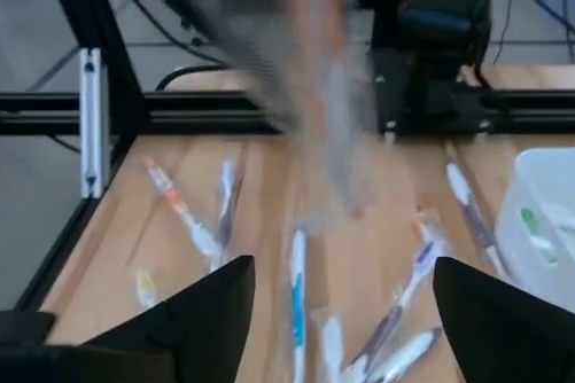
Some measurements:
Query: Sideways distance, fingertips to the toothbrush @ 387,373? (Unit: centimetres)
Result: 4.2 cm to the right
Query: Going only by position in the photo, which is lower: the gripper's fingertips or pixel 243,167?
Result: the gripper's fingertips
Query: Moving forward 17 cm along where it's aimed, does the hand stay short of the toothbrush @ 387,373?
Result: no
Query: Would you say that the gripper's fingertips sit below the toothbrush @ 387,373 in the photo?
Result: no
